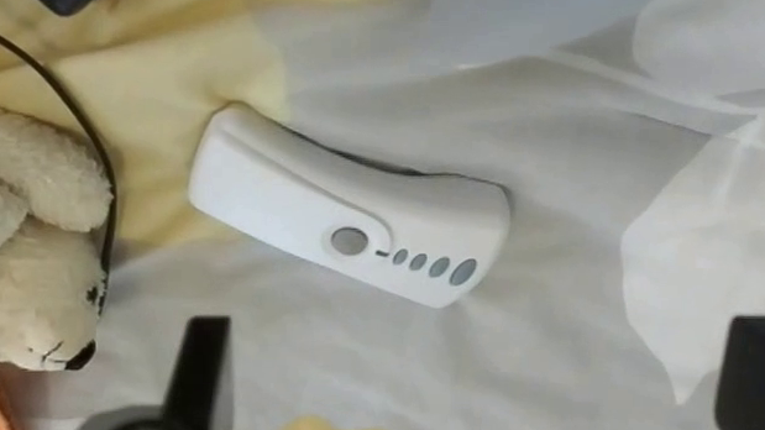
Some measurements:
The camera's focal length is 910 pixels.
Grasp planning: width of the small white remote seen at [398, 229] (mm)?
Around 45 mm across.
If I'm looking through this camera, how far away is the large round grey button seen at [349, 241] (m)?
Around 0.366 m.
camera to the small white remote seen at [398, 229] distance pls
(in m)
The depth is 0.362 m.
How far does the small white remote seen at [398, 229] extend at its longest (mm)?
I'd say 130 mm.
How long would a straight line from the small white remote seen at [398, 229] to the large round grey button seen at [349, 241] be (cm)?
Somewhere around 2.1 cm.
